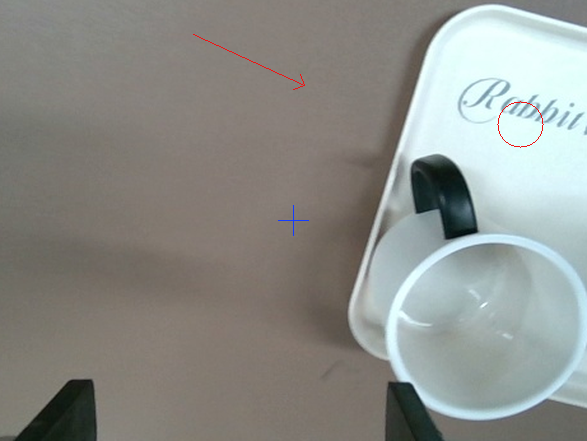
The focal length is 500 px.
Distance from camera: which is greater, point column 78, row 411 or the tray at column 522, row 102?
The tray at column 522, row 102.

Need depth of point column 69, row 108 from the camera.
29.6 centimetres.

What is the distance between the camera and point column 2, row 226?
31.2 centimetres.

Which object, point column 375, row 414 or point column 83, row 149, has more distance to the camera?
Point column 375, row 414.

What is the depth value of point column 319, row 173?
30.8 centimetres.

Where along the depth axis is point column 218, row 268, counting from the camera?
32.1 centimetres.

